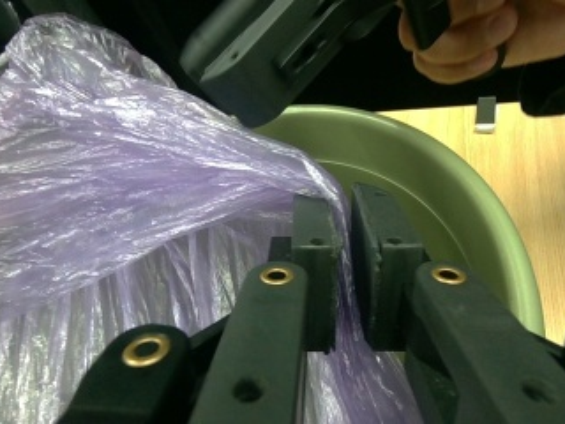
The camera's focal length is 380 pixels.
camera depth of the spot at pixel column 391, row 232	83 millimetres
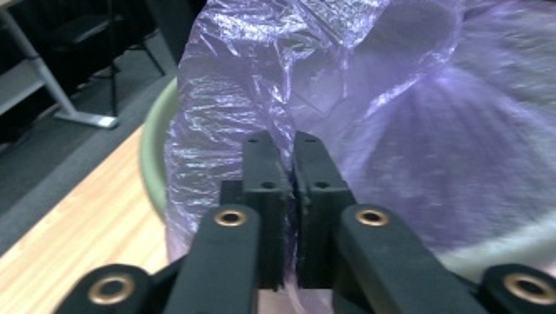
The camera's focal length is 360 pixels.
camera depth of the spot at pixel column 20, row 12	1808 millimetres
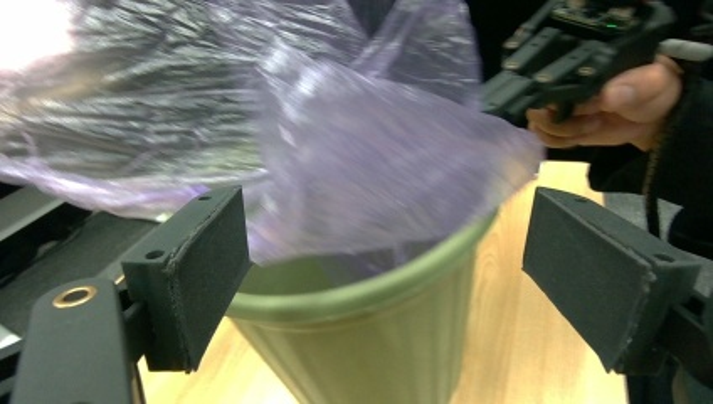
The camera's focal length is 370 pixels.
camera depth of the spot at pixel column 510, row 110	205 millimetres
